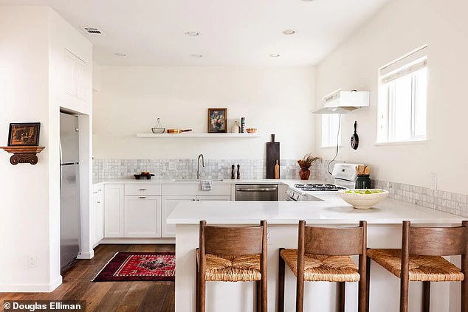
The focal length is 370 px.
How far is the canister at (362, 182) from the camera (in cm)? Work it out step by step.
Endpoints: (355, 181), (371, 181)
Real size ≈ 16.0 cm
Size in the image = 371 - 355 = 16 px
Distance = focal length × real size / size in the image = 370 × 16.0 / 16 = 370.0 cm
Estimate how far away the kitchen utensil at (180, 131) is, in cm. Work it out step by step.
Endpoints: (166, 131), (191, 131)
Real size ≈ 39.7 cm
Size in the image = 191 - 166 = 25 px
Distance = focal length × real size / size in the image = 370 × 39.7 / 25 = 587.6 cm
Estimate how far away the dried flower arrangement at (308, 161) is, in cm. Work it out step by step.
Endpoints: (299, 167), (319, 156)
Real size ≈ 35.3 cm
Size in the image = √((319 - 299)² + (167 - 156)²) = 23 px
Distance = focal length × real size / size in the image = 370 × 35.3 / 23 = 567.9 cm
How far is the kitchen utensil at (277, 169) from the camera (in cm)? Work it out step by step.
Endpoints: (277, 159), (277, 179)
Real size ≈ 32.1 cm
Size in the image = 179 - 159 = 20 px
Distance = focal length × real size / size in the image = 370 × 32.1 / 20 = 593.9 cm
